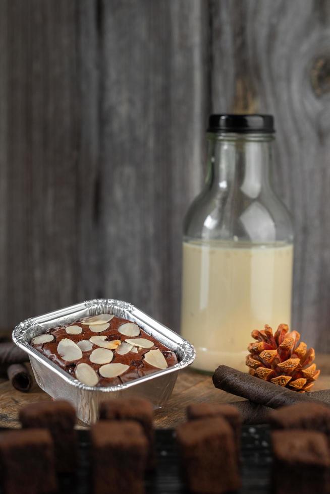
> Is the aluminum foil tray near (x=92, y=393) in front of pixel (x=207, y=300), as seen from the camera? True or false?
true
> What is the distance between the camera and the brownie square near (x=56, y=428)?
463 mm
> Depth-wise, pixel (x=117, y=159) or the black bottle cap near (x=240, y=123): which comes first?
the black bottle cap near (x=240, y=123)
